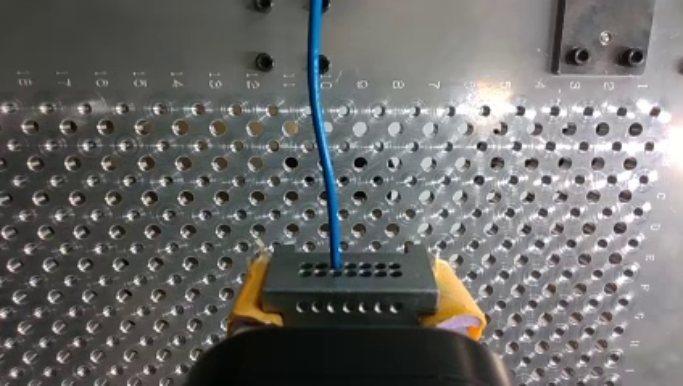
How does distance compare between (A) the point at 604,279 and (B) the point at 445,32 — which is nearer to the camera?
(B) the point at 445,32

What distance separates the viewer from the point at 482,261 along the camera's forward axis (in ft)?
0.986

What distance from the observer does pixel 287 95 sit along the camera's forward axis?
0.268 m

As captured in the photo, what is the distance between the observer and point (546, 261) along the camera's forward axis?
30.1 cm

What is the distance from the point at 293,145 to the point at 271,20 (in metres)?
0.067

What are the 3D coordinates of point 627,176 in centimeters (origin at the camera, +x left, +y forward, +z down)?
(-16.9, 29.0, -1.8)

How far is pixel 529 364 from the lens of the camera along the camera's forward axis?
319mm

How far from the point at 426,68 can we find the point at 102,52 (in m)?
0.173

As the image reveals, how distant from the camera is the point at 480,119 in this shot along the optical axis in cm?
27.7

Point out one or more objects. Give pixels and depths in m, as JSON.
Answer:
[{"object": "perforated metal table", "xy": [121, 200], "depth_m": 0.277}]

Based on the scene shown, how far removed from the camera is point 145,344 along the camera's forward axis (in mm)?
301

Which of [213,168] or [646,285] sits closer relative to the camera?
[213,168]

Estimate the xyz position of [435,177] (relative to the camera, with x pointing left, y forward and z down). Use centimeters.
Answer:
(-5.4, 28.4, -1.7)

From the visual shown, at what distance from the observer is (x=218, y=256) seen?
0.289 m

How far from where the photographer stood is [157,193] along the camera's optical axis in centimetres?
27.7

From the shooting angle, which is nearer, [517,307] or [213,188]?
[213,188]

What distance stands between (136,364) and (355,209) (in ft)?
0.550

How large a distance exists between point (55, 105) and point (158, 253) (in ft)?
0.319
